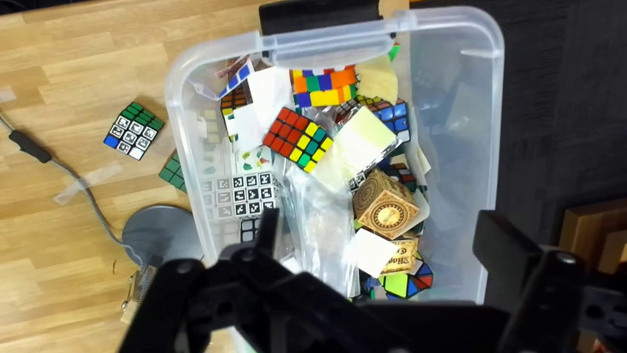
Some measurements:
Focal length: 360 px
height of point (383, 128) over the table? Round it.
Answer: Its height is 14cm.
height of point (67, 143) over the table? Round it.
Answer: Its height is 0cm.
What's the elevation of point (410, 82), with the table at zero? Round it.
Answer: It's 10cm up.
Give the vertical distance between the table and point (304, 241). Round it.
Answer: It's 18cm up.
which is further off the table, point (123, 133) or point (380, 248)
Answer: Point (380, 248) is higher.
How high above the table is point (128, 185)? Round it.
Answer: Its height is 0cm.
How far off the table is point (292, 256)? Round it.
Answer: It's 18cm up.
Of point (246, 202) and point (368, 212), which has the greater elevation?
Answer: Point (368, 212) is higher.
